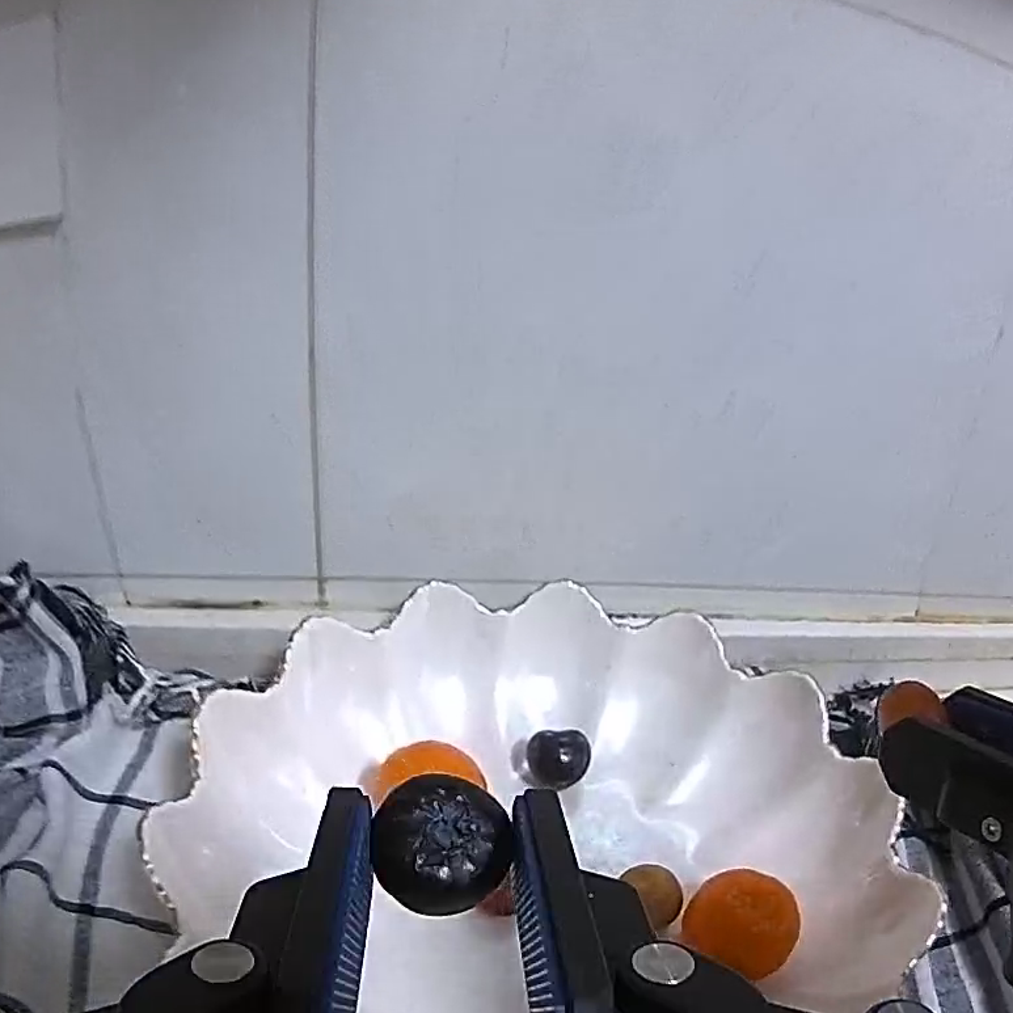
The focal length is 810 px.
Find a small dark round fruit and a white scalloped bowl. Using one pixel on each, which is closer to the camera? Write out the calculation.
Small dark round fruit: at (438, 836), depth ~ 11.5 cm
White scalloped bowl: at (714, 765), depth ~ 34.9 cm
Comparison: 11.5 < 34.9
Closer: small dark round fruit
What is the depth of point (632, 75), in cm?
26.0
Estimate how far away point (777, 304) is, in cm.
31.6
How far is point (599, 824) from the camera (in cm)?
34.1
